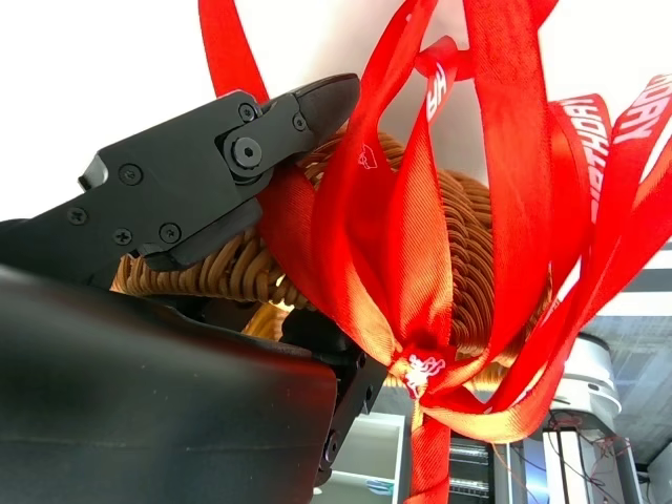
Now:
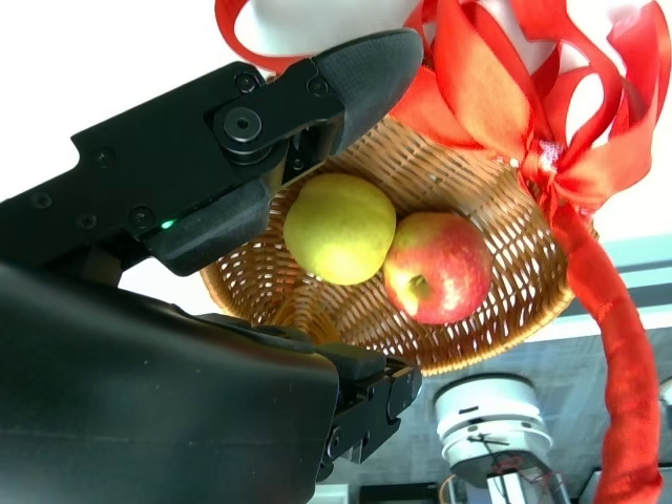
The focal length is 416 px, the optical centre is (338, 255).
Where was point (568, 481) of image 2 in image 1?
[637, 447]
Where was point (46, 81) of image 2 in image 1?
[29, 23]
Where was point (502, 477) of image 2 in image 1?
[559, 433]
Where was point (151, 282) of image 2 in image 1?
hidden
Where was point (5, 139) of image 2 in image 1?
[11, 83]
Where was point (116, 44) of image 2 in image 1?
out of view
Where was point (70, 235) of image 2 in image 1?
on the gripper
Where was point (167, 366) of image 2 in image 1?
on the gripper
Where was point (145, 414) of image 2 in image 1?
on the gripper
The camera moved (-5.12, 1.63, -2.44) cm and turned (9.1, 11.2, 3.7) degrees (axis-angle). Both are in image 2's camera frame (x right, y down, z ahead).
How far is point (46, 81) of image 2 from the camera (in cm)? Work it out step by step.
Match in image 1: (29, 23)
Lens distortion: small
Corrected for the turn = (29, 23) rotated by (-9.1, -11.2, -3.7) degrees = (-103, 94)
Disparity in x = -103 - 46 = -149 px
Pixels from centre = -103 - 338 = -441 px
Depth = (focal length · move right - pixels from centre · move ahead) / disparity = (416 · (-5.12) - (-441) · (-2.44)) / (-149) = (-2129.92 - 1076.04) / (-149) = -3205.96 / (-149) = 21.5 cm
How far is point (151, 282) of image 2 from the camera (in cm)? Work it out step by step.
Match in image 1: hidden, so can't triangulate
Depth ≈ 31.9 cm
